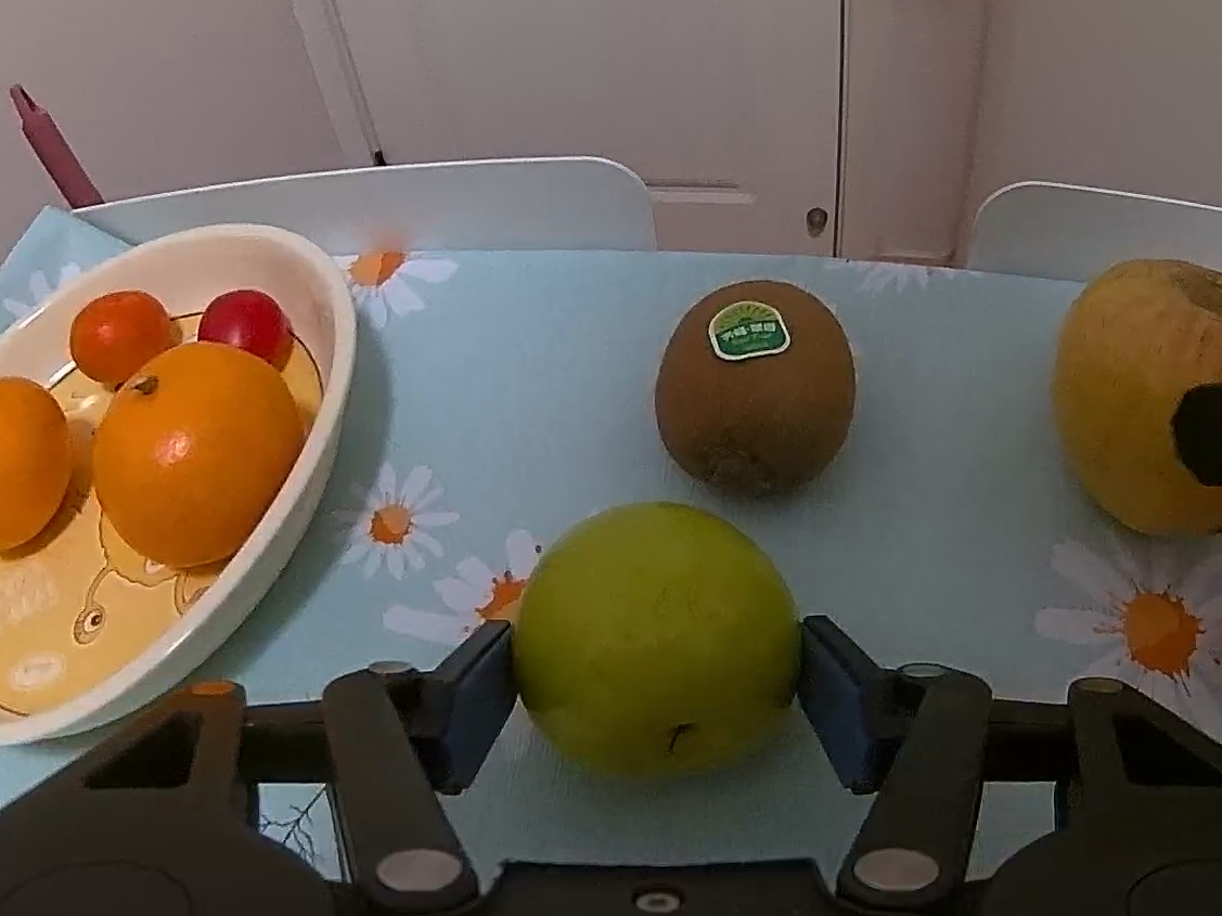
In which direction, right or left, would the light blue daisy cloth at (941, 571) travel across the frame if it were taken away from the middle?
right
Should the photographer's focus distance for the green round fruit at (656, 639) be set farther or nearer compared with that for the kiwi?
nearer
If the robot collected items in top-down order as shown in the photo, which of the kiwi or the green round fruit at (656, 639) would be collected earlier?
the kiwi
